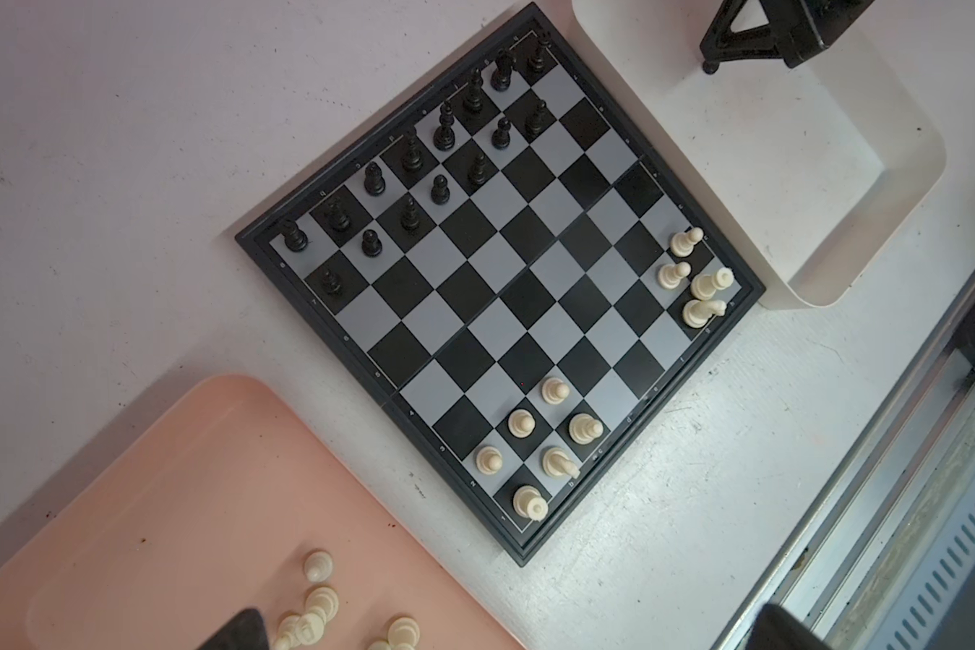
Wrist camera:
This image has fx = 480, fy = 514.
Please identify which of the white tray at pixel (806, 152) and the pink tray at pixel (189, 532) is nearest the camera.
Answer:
the pink tray
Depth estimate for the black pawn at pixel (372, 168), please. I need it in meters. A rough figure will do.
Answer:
about 0.29m
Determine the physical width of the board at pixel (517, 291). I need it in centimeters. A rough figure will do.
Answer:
about 25cm
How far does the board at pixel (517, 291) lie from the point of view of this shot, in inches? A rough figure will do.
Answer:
about 12in
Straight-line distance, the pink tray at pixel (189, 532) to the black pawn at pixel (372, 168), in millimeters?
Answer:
about 224mm
